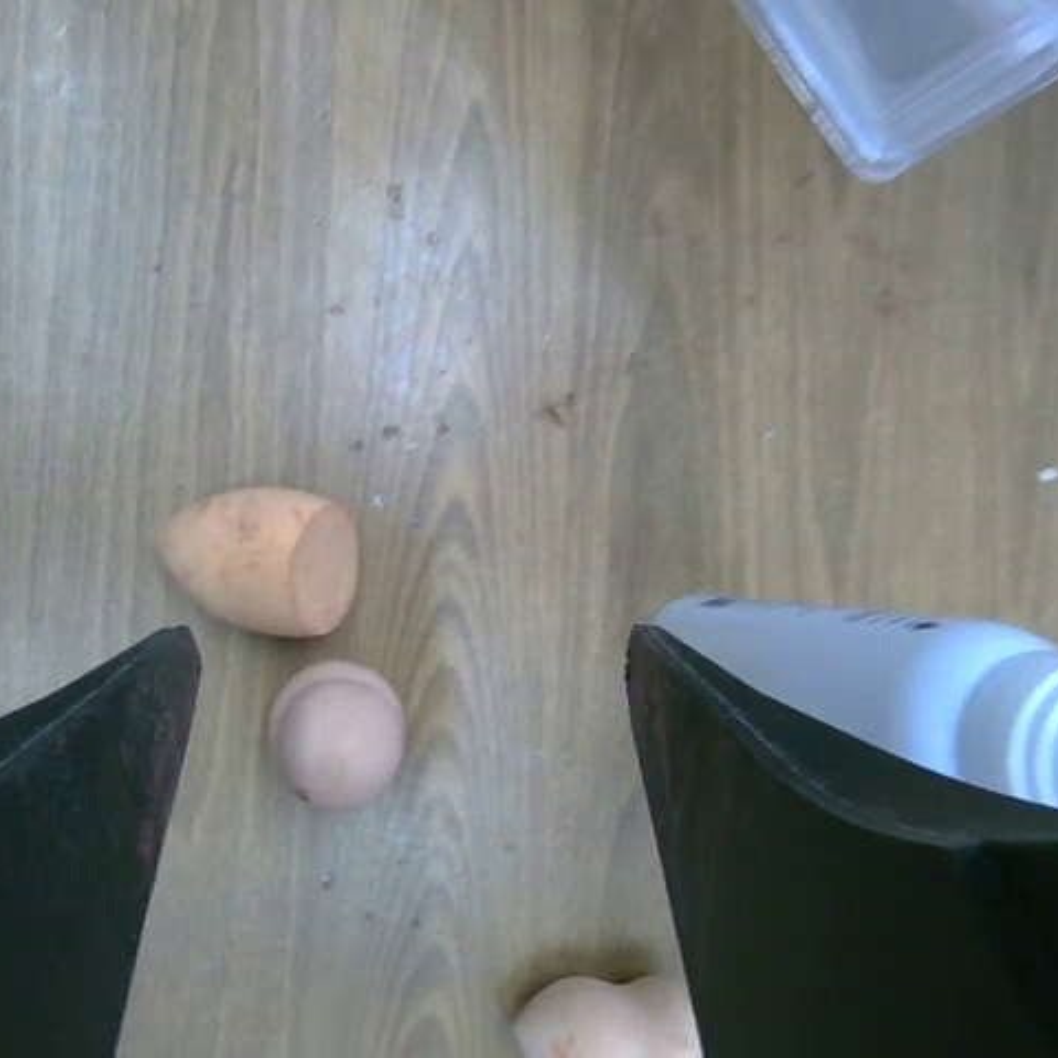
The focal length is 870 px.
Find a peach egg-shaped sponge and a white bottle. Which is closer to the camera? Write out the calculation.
Peach egg-shaped sponge: pixel (336, 717), depth ~ 21.5 cm
White bottle: pixel (981, 704), depth ~ 15.1 cm
Depths: 15.1 < 21.5
Answer: white bottle
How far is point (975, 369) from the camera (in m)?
0.307
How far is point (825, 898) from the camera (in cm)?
7.2
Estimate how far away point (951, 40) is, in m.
0.249
